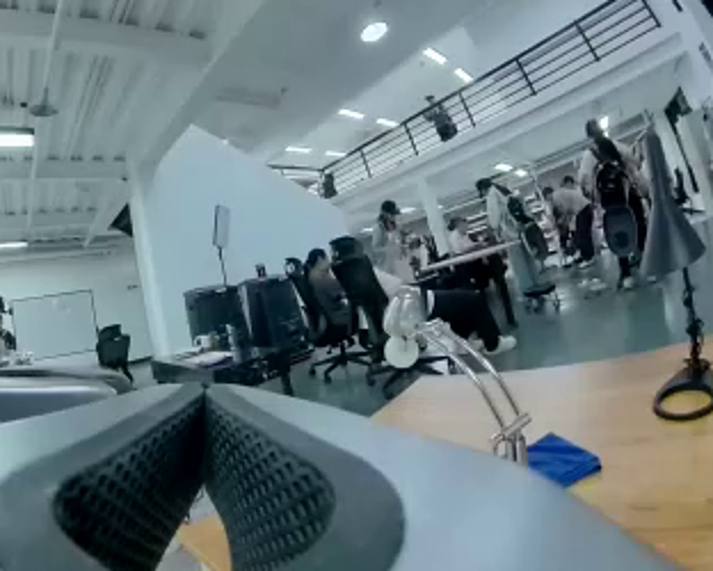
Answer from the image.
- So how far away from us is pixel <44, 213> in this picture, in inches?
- 123.0 inches
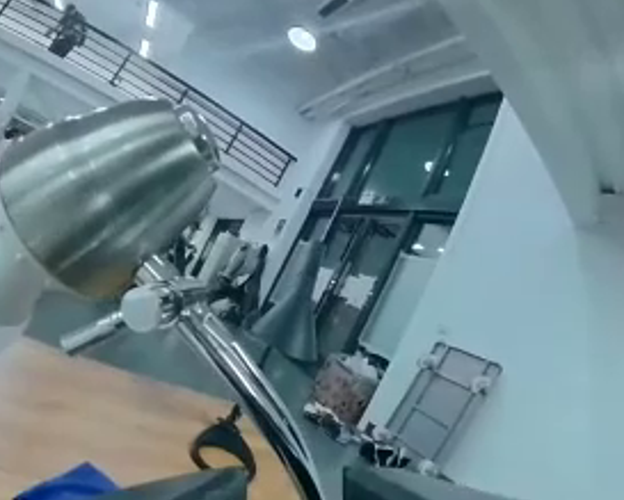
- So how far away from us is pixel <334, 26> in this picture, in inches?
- 187.2 inches
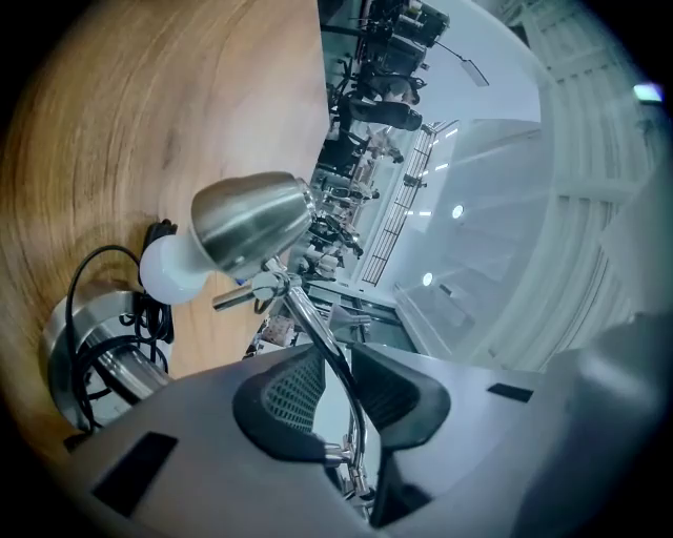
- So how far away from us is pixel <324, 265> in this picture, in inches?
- 221.6 inches
